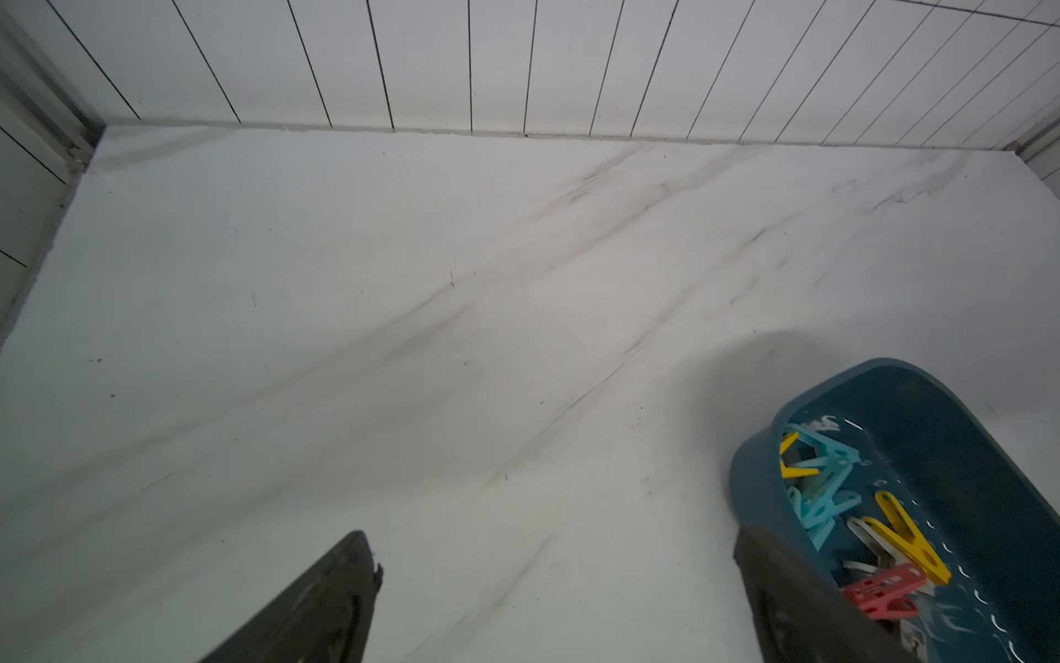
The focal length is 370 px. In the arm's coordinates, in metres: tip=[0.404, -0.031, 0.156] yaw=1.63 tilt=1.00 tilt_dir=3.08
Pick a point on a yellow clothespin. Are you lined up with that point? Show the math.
Yellow clothespin: pixel (907, 540)
Going straight down, the gripper lands at: (497, 550)
Error right in the picture ≈ 0.274 m
Error up in the picture ≈ 0.005 m
Picture right, in the arm's axes = (cos(yaw), sin(yaw)) = (cos(1.63), sin(1.63)) = (-0.059, 0.998)
Picture up, in the arm's axes = (-sin(yaw), cos(yaw)) = (-0.998, -0.059)
Move = error right × picture right + error up × picture up = 0.274 × (-0.059, 0.998) + 0.005 × (-0.998, -0.059) = (-0.021, 0.273) m
New position = tip + move = (0.404, -0.031) + (-0.021, 0.273) = (0.383, 0.242) m
Distance to move = √((-0.021)² + 0.273²) = 0.274 m
Lined up (within 0.02 m)? 0.274 ≥ 0.02, so no
